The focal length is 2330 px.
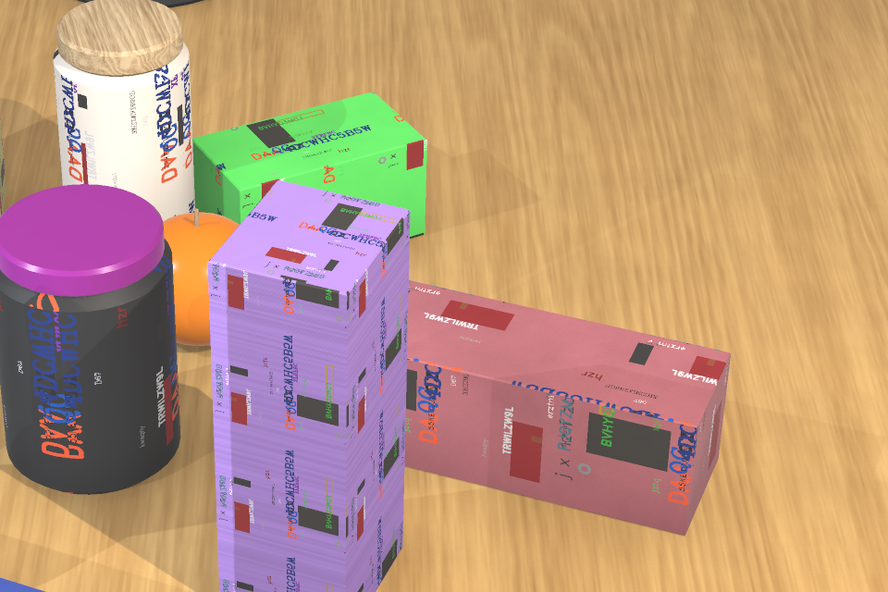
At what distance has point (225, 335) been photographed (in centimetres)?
102.0

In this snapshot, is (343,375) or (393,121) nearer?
(343,375)

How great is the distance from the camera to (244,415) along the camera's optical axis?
1041mm

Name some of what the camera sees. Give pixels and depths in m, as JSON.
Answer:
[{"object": "box", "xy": [561, 407], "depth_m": 1.148}]

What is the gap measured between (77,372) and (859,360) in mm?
441

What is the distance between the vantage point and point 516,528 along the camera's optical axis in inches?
45.94

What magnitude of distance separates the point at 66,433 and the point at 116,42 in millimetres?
230

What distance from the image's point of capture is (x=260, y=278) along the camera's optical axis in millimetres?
996

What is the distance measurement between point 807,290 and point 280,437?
1.396ft

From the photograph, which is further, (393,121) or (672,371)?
(393,121)

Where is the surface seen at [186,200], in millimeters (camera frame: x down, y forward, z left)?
(-54, 1319, 146)

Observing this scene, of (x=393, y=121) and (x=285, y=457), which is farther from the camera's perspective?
(x=393, y=121)

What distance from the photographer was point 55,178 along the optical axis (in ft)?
4.694

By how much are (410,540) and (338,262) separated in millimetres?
207

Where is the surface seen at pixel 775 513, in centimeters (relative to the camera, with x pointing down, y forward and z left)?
(11.1, 118.2, -16.8)

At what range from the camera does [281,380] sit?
1.022 m

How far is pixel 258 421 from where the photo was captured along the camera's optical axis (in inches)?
40.94

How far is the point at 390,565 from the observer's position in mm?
1138
